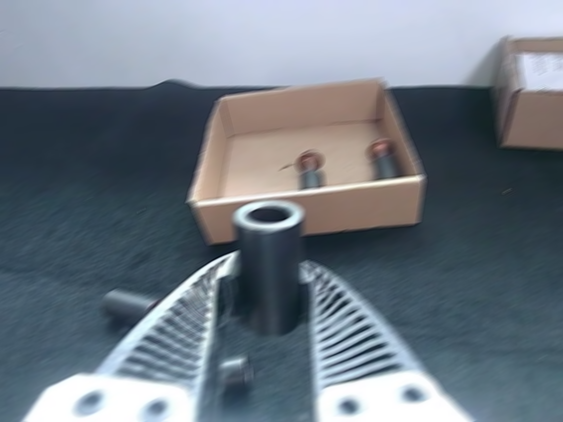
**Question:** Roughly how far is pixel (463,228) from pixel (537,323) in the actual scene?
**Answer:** I'd say 7.9 cm.

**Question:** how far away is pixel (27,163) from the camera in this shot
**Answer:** Somewhere near 45.5 cm.

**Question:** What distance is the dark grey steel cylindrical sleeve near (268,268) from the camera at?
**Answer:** Roughly 11.7 cm from the viewpoint.

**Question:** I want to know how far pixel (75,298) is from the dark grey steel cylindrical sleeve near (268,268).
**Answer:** I get 23.0 cm.

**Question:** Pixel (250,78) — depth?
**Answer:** About 49.4 cm from the camera.

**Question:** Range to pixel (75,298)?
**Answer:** I'd say 29.0 cm.

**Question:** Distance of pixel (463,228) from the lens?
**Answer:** Around 27.9 cm.

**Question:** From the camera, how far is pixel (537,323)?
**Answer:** Close to 21.9 cm.

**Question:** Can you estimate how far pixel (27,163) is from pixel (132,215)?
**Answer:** About 19.5 cm.

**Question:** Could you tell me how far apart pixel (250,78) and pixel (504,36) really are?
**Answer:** Approximately 27.5 cm.

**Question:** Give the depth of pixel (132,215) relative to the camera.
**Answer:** That's 35.2 cm.

